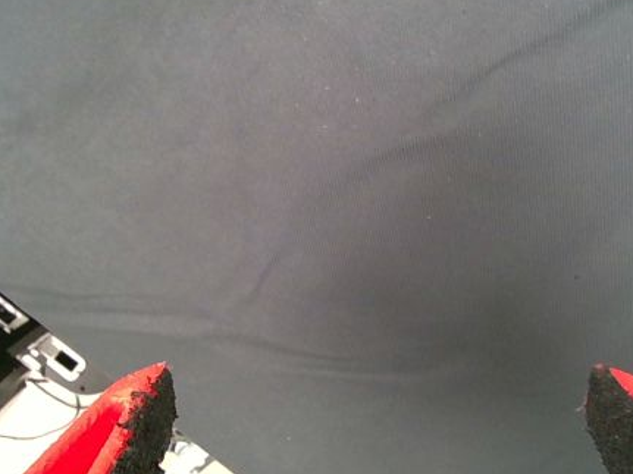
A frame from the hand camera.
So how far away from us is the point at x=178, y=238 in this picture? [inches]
9.0
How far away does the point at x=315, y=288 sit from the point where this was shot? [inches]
8.9
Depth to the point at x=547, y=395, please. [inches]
8.9
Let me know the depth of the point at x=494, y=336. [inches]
8.8
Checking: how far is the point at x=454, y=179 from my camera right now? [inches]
8.0
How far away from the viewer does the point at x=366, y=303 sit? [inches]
8.9
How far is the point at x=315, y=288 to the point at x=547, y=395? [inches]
4.1
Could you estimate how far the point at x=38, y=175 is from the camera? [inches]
8.9
